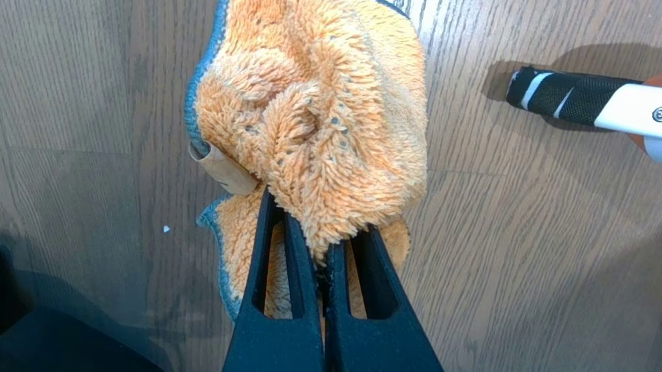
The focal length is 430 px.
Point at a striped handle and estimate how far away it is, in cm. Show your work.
Position in the image: (566, 97)
Edge pixels: (568, 121), (575, 74)
Apparent size = sqrt((575 - 568)**2 + (121 - 74)**2) = 48 px
Physical size ~ 3.5 cm
Depth = focal length * physical size / apparent size = 430 * 3.5 / 48 = 31.4 cm
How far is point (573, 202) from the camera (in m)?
0.439
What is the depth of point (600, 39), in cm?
37.6
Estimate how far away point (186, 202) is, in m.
0.449
